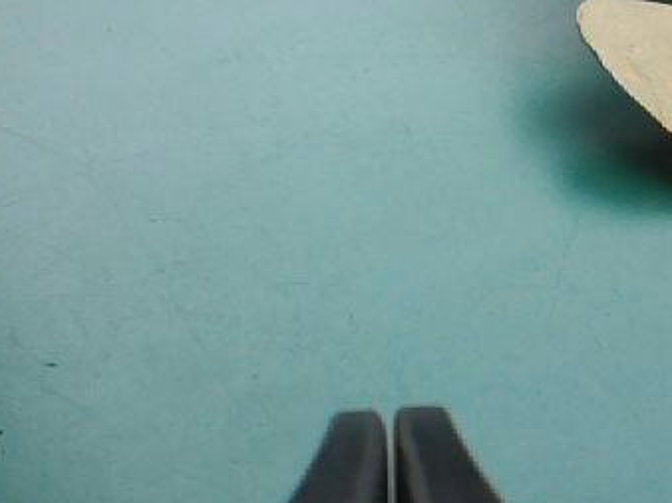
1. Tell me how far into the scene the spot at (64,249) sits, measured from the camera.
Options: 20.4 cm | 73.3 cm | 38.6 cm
38.6 cm
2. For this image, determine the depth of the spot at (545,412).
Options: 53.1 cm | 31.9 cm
31.9 cm
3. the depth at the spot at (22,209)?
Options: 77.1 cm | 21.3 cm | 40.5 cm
40.5 cm
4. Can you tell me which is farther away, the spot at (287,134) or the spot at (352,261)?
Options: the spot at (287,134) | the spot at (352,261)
the spot at (287,134)
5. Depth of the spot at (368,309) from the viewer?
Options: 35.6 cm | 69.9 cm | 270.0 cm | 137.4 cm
35.6 cm
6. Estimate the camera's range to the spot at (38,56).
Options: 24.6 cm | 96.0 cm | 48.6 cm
48.6 cm
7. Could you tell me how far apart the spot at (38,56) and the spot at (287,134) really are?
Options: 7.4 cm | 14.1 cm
14.1 cm
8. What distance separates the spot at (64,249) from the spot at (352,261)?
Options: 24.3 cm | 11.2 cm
11.2 cm
